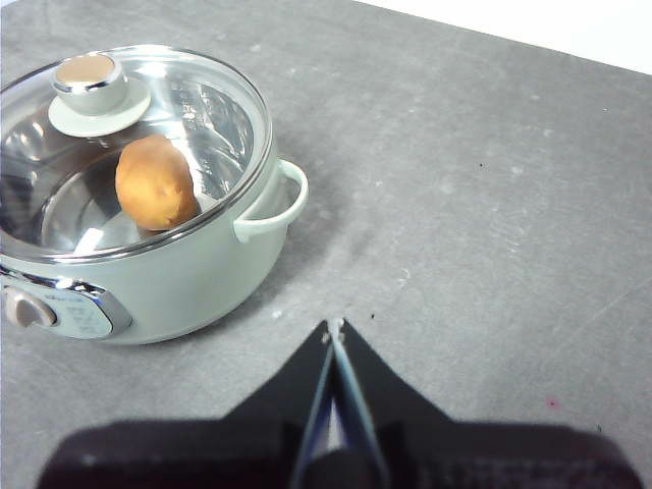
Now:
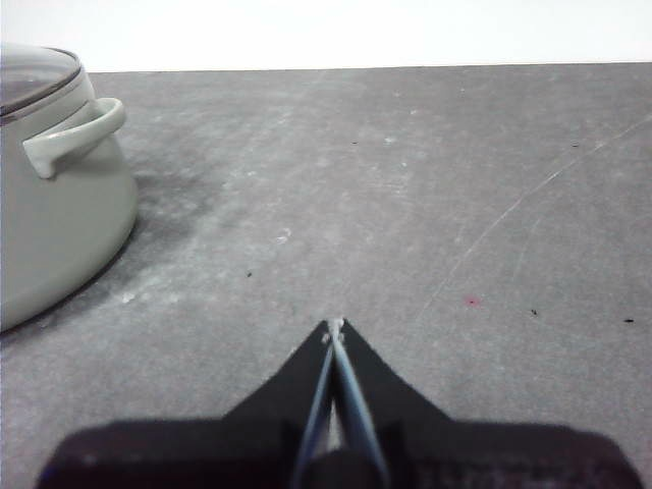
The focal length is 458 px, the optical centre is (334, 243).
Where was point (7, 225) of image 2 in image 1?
[212, 278]
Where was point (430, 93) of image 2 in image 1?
[570, 105]
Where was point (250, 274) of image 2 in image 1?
[372, 316]
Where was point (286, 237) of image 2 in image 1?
[405, 281]
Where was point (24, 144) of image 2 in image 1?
[235, 223]
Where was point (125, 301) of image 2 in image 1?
[275, 316]
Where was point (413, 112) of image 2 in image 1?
[546, 133]
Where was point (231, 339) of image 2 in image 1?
hidden
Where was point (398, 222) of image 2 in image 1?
[506, 291]
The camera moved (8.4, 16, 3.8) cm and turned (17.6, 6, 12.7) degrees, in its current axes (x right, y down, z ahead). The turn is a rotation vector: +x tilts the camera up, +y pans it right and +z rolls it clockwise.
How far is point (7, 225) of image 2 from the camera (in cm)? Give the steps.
In image 1: (212, 278)
Lens distortion: small
With the camera's turn undone = (212, 278) rotated by (-17.6, -6, -12.7) degrees = (175, 467)
Shift in y = 467 - 225 = 242 px
Pixels from centre = 467 - 243 = 224 px
Depth = (focal length * move down - pixels from centre * move ahead) / shift = (458 * 16 - 224 * 3.8) / 242 = (7328 - 851.2) / 242 = 6476.8 / 242 = 26.8 cm
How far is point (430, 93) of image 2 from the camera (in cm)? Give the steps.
In image 1: (570, 105)
Lens distortion: small
With the camera's turn undone = (570, 105) rotated by (-17.6, -6, -12.7) degrees = (484, 213)
Shift in y = 213 - 93 = 120 px
Pixels from centre = 213 - 243 = -30 px
Depth = (focal length * move down - pixels from centre * move ahead) / shift = (458 * 16 - (-30) * 3.8) / 120 = (7328 - (-114)) / 120 = 7442 / 120 = 62.0 cm
